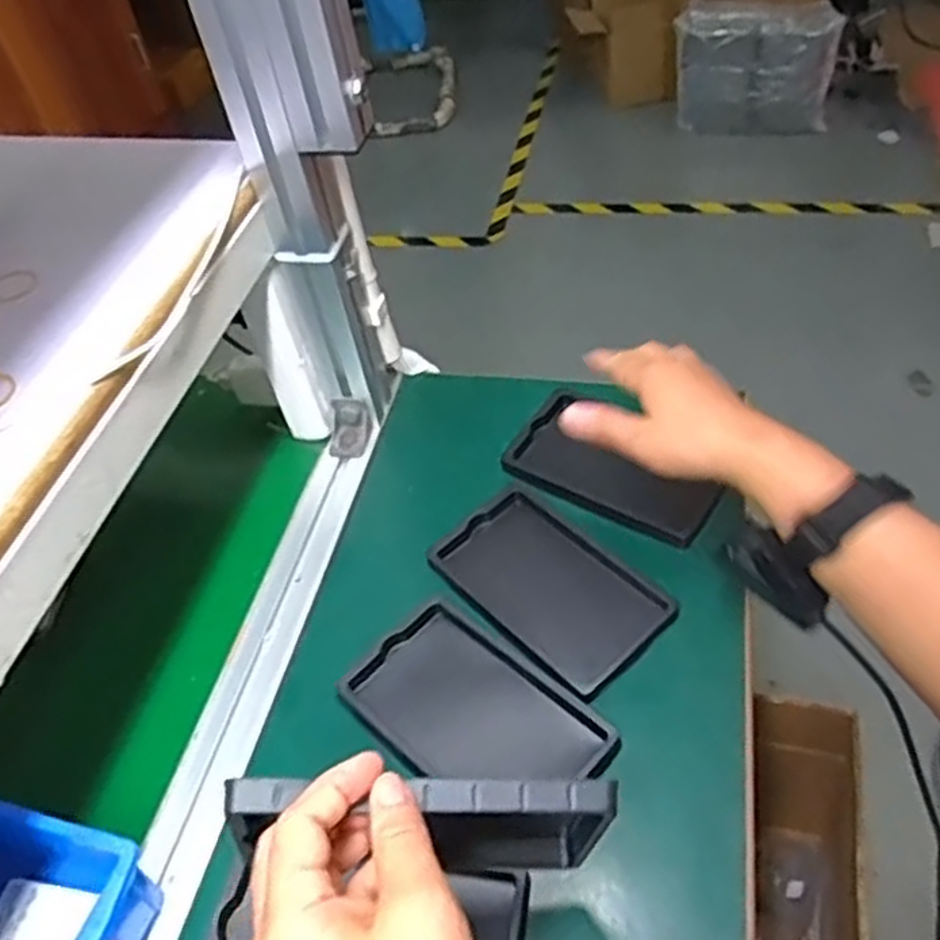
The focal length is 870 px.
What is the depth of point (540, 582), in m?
0.598
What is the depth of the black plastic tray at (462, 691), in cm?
53.9
